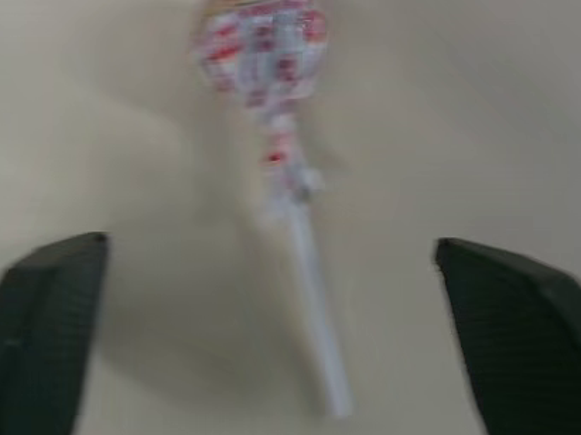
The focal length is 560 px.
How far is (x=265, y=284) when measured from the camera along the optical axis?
108 millimetres

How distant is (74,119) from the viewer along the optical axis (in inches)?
4.03

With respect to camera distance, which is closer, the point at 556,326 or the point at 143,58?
the point at 556,326

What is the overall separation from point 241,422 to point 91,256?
42 millimetres

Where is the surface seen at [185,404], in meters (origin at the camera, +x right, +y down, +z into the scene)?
(-0.019, 0.034, 0.099)

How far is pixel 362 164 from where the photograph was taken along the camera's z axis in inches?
4.56

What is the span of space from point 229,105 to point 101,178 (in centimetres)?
2.9

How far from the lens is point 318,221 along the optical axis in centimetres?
11.3

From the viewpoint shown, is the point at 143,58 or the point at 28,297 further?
the point at 143,58

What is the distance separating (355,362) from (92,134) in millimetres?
66

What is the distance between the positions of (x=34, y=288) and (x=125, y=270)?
32 millimetres

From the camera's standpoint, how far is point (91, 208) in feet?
0.332

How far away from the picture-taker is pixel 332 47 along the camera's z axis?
11.9 cm

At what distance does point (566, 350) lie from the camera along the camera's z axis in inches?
2.81

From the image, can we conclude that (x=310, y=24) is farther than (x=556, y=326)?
Yes

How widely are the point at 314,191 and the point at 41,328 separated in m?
0.061

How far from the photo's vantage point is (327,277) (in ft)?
0.366

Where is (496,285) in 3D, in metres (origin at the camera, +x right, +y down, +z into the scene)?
(0.031, 0.010, 0.087)

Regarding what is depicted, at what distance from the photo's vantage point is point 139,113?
0.106m

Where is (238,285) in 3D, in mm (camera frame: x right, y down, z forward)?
(-10, 13, 107)
